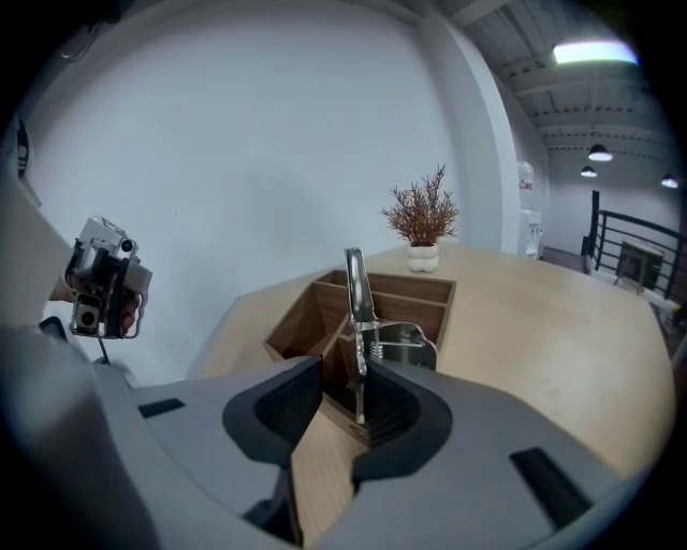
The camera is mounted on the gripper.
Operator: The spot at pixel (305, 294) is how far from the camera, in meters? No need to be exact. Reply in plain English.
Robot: The z-distance from the camera to the spot at pixel (305, 294) is 0.23 meters.
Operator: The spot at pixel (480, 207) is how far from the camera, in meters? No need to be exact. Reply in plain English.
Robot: The z-distance from the camera to the spot at pixel (480, 207) is 0.82 meters.
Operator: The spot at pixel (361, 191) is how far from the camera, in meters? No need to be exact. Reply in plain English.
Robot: The z-distance from the camera to the spot at pixel (361, 191) is 0.64 meters.
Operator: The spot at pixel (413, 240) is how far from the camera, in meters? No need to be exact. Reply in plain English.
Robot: The z-distance from the camera to the spot at pixel (413, 240) is 0.44 meters.
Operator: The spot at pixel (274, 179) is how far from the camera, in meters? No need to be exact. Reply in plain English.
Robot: The z-distance from the camera to the spot at pixel (274, 179) is 0.52 meters.
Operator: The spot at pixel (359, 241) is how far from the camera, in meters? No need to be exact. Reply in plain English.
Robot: The z-distance from the camera to the spot at pixel (359, 241) is 0.70 meters.
